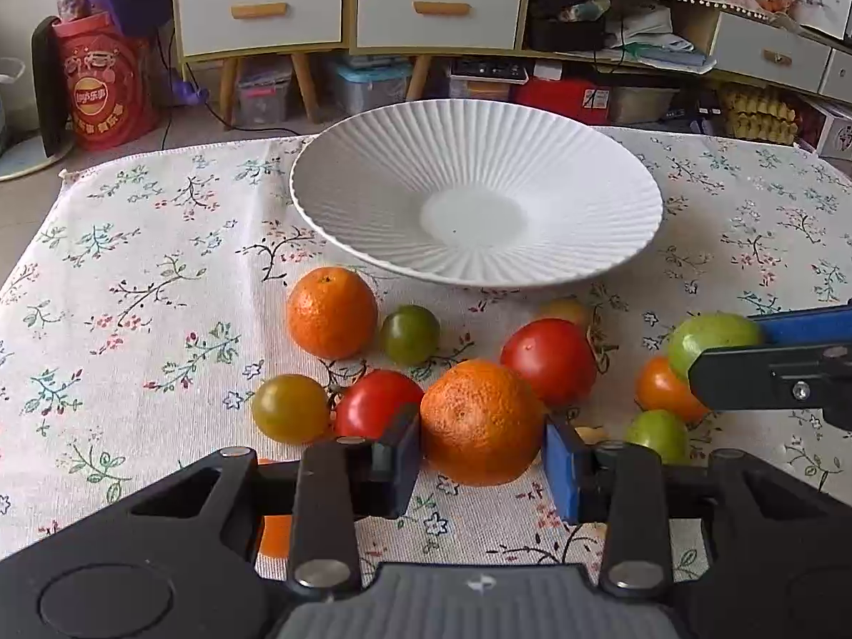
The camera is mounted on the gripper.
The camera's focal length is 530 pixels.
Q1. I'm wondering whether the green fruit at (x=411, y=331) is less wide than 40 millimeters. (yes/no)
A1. Yes.

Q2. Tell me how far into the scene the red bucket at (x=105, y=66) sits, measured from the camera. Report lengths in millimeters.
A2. The depth is 903 millimeters.

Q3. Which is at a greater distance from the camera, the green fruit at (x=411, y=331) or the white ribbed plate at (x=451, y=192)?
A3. My answer is the white ribbed plate.

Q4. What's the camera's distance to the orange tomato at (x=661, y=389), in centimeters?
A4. I'd estimate 21.0 centimeters.

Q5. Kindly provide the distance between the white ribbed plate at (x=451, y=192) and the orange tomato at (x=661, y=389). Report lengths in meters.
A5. I get 0.186 meters.

